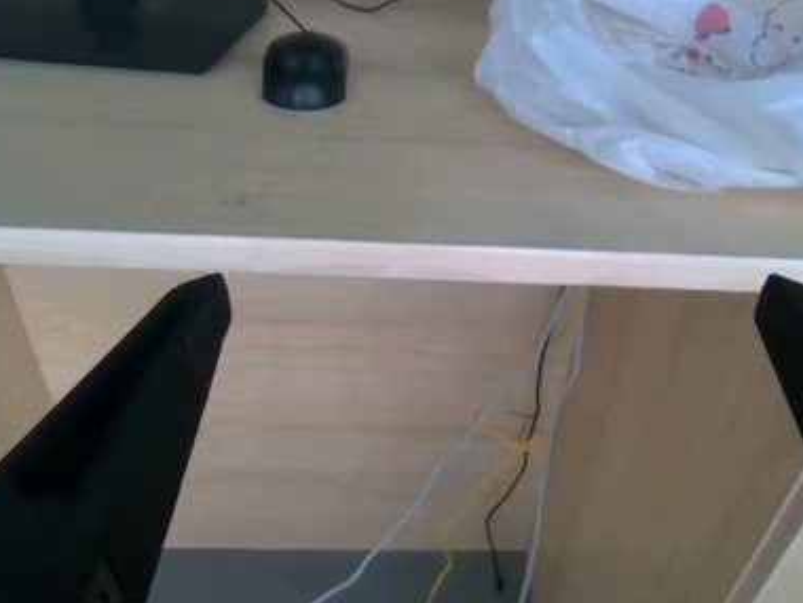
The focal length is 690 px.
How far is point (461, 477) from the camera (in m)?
1.15
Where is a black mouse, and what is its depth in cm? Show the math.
Pixel: (305, 56)
Edge pixels: (263, 70), (347, 70)
Span in pixels = 347 - 263 = 84 px
True span ≈ 5.2 cm
Depth = focal length · true span / span in pixels = 690 · 5.2 / 84 = 42.7 cm
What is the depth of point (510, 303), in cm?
94.9
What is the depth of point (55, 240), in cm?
30.0
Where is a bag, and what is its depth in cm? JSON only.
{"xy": [708, 53], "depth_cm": 55.1}
